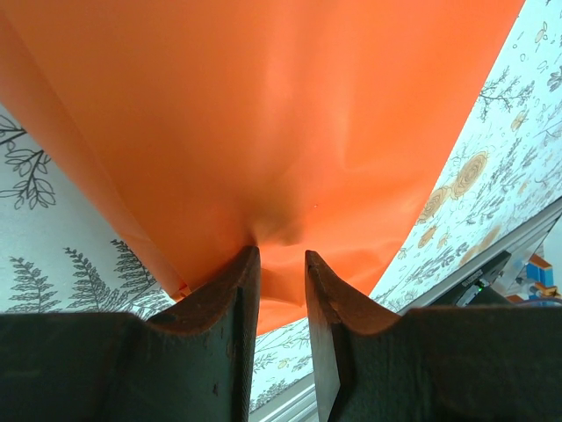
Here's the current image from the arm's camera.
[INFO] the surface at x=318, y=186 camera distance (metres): 0.146
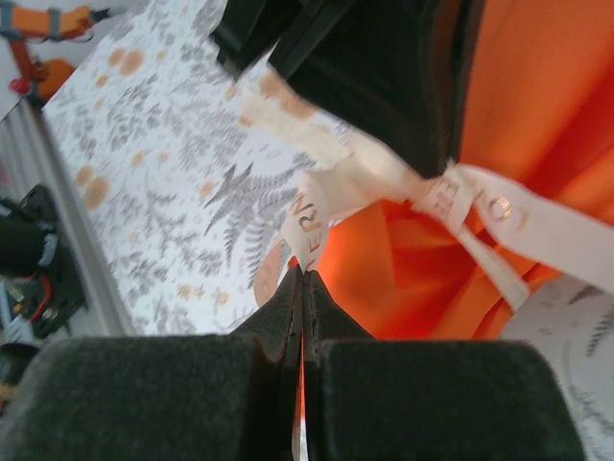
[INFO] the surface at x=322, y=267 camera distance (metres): 0.176
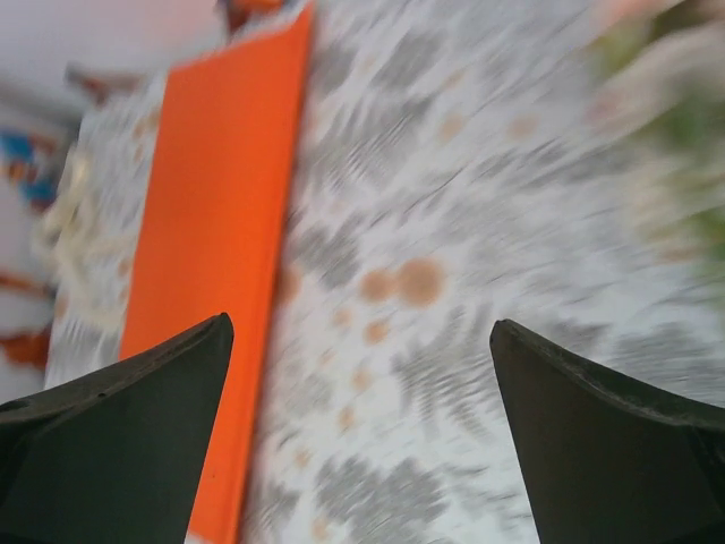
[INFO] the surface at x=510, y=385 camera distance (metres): 0.129
